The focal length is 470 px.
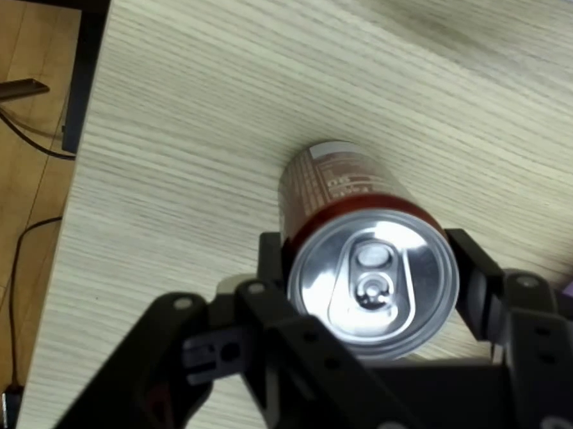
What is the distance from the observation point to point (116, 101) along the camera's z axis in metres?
0.226

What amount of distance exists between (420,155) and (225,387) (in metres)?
0.178

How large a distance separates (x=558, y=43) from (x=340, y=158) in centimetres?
12.5

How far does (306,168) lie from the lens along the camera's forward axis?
0.197 metres

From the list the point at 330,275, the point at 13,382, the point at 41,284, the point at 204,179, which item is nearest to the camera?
the point at 330,275

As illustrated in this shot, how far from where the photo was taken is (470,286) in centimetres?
14.4

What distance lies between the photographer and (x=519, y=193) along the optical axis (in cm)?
24.9

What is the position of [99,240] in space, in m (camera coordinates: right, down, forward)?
(-0.101, 0.014, 0.251)

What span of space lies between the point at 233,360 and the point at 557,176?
8.21 inches

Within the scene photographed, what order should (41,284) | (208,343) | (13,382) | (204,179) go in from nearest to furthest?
(208,343)
(204,179)
(41,284)
(13,382)

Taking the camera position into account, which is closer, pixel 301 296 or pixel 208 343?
pixel 208 343

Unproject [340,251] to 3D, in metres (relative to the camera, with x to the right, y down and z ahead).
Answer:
(0.017, 0.012, 0.147)

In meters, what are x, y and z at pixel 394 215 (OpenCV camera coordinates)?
(0.033, 0.000, 0.143)

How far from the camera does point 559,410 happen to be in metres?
0.074

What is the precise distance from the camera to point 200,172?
0.786 ft

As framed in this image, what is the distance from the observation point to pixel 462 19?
21.8cm

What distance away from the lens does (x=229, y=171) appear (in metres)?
0.240

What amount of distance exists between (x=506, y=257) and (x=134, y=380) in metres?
0.229

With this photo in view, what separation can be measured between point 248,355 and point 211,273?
14.5 centimetres

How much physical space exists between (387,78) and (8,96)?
0.277 meters

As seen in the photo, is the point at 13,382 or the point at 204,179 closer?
the point at 204,179

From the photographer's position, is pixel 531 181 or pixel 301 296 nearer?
pixel 301 296

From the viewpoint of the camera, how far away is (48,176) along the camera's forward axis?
3.249 ft
